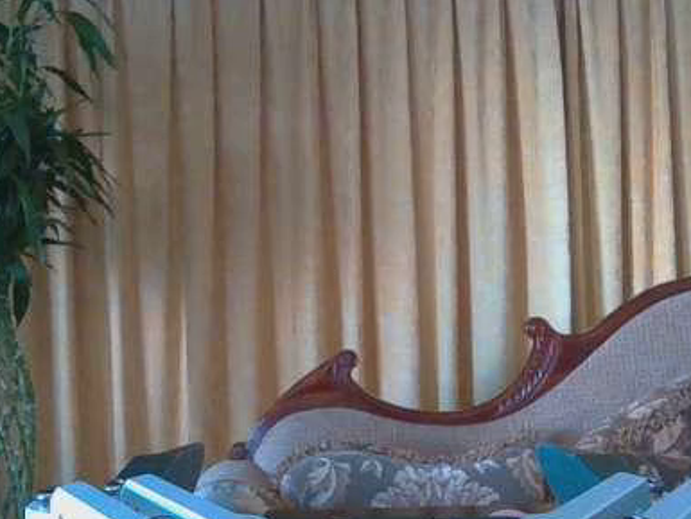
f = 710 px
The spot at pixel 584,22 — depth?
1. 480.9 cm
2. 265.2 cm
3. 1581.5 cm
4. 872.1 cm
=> 2.
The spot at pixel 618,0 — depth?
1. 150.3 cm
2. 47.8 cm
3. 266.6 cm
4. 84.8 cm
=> 3.
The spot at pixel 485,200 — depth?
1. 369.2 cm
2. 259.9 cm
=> 2.
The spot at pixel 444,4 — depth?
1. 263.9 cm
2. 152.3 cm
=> 1.
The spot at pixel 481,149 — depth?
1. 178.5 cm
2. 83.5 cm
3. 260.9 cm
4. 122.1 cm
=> 3.
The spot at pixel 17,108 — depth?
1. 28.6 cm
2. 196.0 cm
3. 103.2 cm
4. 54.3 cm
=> 2.
